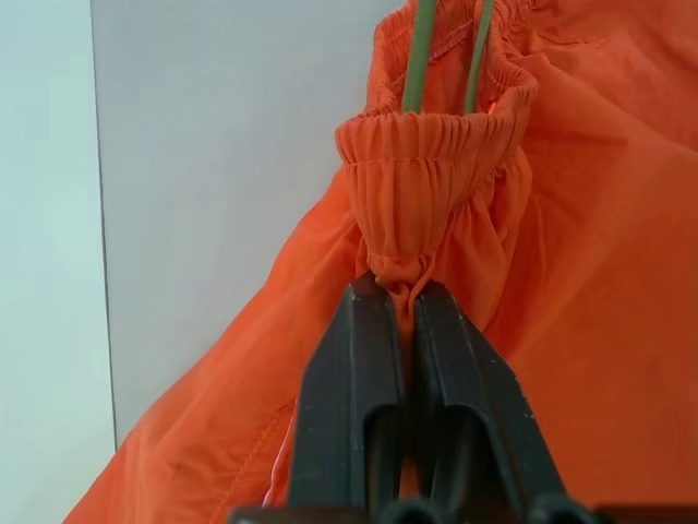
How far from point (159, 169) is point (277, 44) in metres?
0.104

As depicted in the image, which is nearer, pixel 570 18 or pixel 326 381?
pixel 326 381

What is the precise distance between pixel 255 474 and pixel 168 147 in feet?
0.723

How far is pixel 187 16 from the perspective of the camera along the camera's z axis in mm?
278

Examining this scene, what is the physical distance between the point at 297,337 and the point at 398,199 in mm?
45

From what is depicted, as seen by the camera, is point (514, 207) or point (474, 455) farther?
point (514, 207)

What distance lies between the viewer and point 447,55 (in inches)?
5.15

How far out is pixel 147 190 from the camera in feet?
0.858

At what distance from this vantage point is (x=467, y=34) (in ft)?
0.431

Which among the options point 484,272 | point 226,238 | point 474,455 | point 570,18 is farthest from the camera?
point 226,238

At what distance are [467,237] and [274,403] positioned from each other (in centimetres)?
6.0

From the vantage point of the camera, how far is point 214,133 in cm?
25.6

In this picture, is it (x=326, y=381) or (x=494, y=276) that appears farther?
(x=494, y=276)

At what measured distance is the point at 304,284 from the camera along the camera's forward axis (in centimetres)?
10.7

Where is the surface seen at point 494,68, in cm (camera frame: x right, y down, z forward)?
(4.2, -5.4, 12.0)

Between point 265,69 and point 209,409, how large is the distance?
0.694 ft

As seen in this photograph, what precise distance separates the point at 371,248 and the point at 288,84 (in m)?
0.199

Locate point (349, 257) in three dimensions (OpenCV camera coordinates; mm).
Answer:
(0, -1, 101)

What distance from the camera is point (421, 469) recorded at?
71 mm

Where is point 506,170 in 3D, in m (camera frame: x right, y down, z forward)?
(0.040, -0.023, 0.107)

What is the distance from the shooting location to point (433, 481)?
0.067 m

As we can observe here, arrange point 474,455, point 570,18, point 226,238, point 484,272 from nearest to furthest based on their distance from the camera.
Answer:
point 474,455 < point 484,272 < point 570,18 < point 226,238

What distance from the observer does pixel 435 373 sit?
6.6 centimetres
